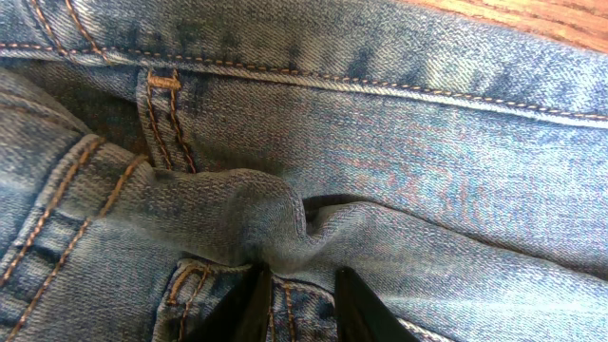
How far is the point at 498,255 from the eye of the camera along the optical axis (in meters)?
0.091

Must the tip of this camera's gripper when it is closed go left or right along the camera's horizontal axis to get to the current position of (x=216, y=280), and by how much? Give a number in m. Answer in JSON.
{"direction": "left", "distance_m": 0.025}

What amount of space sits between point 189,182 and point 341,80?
48 mm

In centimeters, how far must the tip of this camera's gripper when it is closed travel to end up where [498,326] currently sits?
6.4

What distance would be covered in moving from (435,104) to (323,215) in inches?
1.71

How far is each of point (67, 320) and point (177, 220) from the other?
0.150 ft

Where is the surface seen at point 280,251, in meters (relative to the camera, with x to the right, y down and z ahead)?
(-0.007, 0.021, 0.083)

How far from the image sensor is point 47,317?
0.277ft

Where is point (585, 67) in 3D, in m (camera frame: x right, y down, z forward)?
(0.074, -0.027, 0.080)

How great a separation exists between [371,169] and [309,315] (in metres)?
0.048

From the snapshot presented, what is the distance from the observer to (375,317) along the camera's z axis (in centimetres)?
6.2

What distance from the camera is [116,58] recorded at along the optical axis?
8.2 cm

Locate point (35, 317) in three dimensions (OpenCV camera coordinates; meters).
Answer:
(-0.074, 0.040, 0.084)

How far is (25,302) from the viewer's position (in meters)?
0.083

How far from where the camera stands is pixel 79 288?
8.5 cm

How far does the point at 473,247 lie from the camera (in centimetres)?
9.1

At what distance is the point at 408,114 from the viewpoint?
84 mm

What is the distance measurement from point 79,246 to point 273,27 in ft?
0.260

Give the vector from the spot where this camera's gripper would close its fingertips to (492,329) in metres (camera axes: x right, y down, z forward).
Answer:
(0.061, 0.016, 0.002)

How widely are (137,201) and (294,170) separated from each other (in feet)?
0.135

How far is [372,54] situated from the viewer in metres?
0.082
